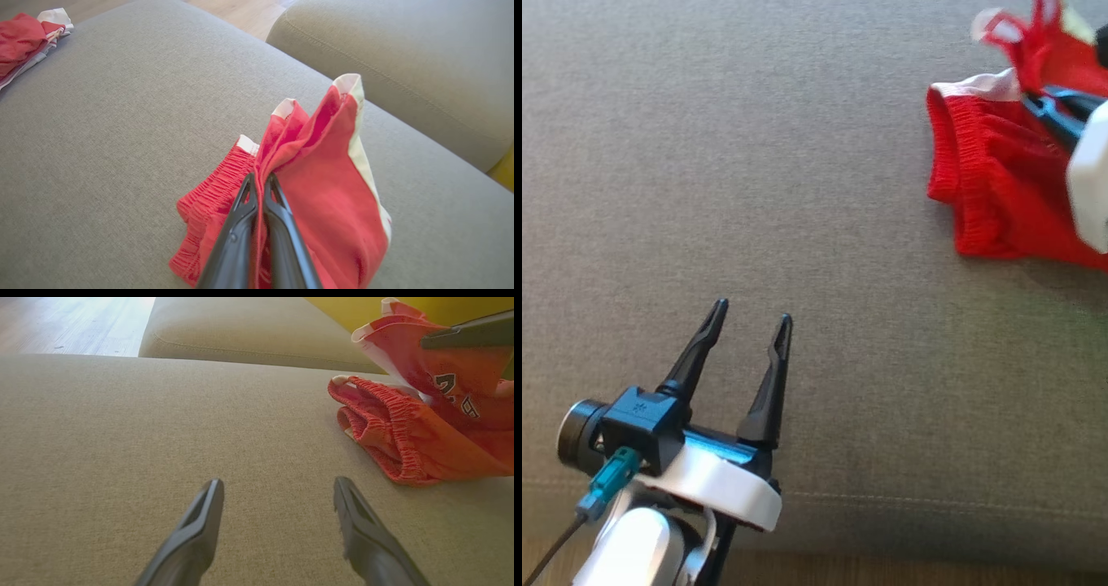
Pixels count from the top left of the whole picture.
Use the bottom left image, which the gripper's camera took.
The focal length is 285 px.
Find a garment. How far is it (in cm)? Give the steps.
Pixel: (440, 426)
Edges: (404, 484), (461, 349)
Apparent size = √((461 − 404)² + (484 − 349)²) = 147 px
Actual size ≈ 12.2 cm
Distance = focal length × actual size / apparent size = 285 × 12.2 / 147 = 23.7 cm
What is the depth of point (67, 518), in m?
0.173
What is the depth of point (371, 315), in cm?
80.6
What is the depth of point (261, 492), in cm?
21.7
